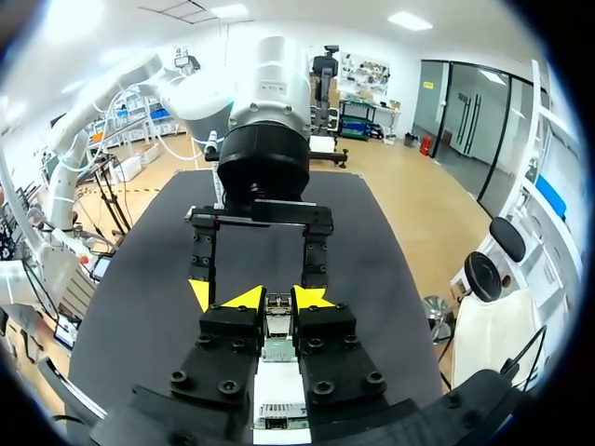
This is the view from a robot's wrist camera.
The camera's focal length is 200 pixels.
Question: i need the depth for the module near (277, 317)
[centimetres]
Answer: 12.0 centimetres

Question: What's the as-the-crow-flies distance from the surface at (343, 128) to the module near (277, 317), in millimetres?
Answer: 3650 millimetres

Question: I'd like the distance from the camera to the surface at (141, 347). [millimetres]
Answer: 195 millimetres

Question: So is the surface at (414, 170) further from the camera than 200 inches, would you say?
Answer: No

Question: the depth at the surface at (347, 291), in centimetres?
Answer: 32.7 centimetres

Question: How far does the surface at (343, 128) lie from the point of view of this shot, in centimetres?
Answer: 320.5 centimetres

